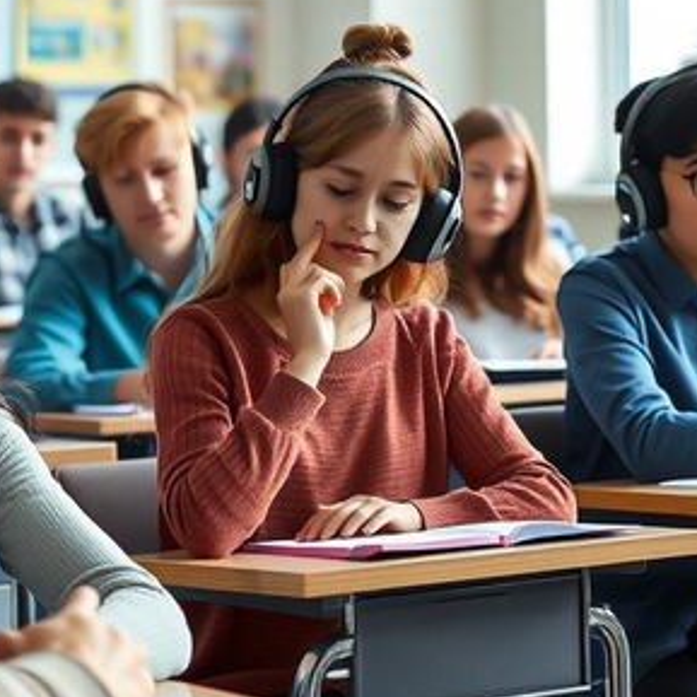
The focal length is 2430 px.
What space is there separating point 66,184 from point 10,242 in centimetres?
77

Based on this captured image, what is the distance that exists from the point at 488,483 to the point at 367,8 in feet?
15.2

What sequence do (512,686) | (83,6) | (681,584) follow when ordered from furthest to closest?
(83,6) > (681,584) > (512,686)

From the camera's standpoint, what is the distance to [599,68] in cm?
759

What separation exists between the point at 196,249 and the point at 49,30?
2.65 metres

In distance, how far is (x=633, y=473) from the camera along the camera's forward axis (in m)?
3.43

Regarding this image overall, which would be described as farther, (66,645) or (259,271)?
(259,271)

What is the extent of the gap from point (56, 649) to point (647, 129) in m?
2.28

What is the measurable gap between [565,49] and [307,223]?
464 cm

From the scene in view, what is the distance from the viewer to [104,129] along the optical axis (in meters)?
4.79

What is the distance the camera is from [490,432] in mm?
3060

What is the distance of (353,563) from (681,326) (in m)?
1.16

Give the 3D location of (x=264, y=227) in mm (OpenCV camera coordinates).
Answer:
(-104, -149, 2999)

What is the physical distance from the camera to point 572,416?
353 cm

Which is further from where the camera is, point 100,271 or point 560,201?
point 560,201

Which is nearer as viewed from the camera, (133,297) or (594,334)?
(594,334)

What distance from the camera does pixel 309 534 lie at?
2.77m

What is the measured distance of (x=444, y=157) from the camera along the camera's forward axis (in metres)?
3.01

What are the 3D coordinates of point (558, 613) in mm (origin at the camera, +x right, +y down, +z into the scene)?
(231, 291, 2703)

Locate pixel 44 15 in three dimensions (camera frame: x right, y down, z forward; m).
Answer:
(-0.92, -1.01, 7.31)

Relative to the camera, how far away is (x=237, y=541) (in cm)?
273

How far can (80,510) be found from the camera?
8.61ft

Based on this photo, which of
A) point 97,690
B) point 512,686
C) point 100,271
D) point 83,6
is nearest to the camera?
point 97,690
